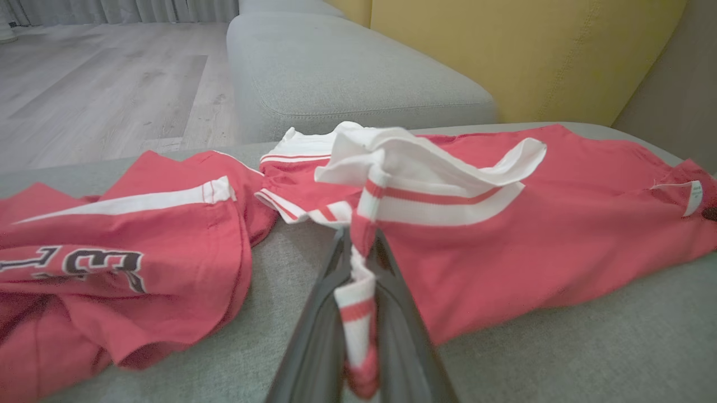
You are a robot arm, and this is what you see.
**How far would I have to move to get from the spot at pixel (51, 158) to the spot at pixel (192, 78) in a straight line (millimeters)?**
~841 mm

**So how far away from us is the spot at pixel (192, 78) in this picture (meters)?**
~1.47 m

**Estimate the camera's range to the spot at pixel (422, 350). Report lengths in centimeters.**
~6 cm

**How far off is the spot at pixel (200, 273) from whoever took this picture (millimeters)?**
~122 mm

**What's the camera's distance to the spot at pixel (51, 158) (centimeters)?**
~86 cm

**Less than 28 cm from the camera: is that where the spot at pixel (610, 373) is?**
yep

